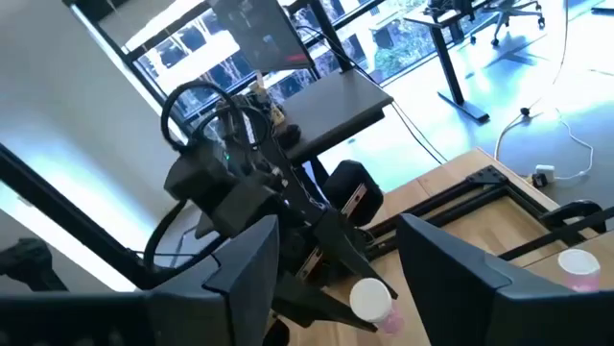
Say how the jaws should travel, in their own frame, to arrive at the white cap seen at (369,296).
26 mm to the right, then 88 mm down, then 63 mm forward
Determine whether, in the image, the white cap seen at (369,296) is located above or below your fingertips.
Below
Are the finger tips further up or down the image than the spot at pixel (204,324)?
Up
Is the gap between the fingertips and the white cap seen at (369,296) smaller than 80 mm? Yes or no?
No
